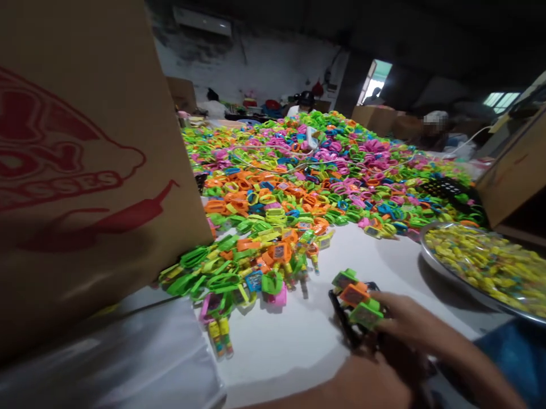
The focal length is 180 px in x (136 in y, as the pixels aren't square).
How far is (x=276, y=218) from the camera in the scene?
559 mm

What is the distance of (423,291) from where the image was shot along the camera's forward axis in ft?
1.252

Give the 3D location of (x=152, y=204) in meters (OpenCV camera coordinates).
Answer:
(-0.187, 0.001, 0.320)

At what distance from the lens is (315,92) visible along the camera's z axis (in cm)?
571.4

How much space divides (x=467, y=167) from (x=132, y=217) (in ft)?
5.340

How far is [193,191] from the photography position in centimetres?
35.7

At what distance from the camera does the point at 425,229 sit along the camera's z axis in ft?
1.602

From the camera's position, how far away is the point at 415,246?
0.514 metres

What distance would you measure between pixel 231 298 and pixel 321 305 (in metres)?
0.185

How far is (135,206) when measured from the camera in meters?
0.305

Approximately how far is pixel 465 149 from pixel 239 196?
3.682 meters

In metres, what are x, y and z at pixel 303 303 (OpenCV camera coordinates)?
(0.066, 0.273, 0.364)

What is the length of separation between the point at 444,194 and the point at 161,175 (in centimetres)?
104.3

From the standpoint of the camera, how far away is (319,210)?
65.5 cm

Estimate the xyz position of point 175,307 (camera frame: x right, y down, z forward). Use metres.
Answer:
(-0.174, 0.250, 0.359)

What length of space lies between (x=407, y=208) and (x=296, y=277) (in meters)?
0.564

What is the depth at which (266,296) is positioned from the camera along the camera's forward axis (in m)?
0.370

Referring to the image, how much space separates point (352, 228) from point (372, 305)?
388 millimetres
